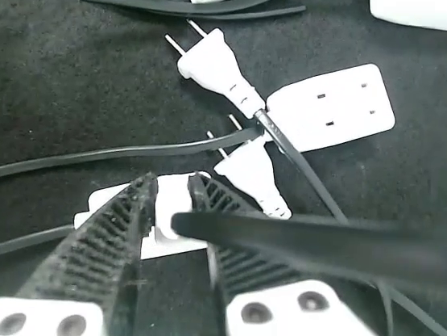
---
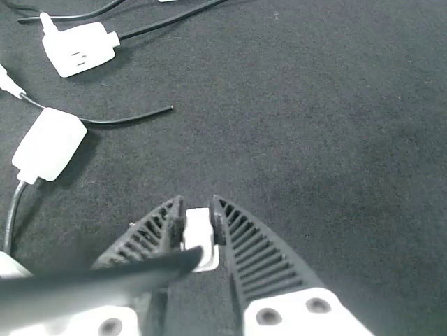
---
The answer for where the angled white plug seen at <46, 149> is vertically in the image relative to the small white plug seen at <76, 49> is down.
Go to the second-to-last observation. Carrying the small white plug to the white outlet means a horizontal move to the right in the frame.
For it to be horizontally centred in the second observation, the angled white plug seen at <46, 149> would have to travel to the right.
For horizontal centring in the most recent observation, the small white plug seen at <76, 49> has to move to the right.
